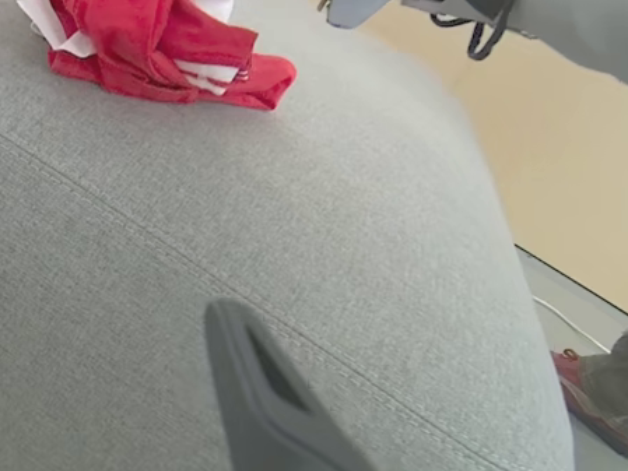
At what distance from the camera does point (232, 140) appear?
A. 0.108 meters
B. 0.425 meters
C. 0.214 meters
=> B.
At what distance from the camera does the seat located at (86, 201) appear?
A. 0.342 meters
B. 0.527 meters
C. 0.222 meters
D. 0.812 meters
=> A.
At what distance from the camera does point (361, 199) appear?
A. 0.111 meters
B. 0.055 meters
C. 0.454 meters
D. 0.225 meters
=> C.
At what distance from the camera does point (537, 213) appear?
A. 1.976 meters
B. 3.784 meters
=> A.
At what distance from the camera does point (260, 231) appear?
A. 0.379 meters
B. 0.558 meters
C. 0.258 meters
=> A.
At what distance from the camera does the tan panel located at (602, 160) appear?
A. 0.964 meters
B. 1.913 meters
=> B.
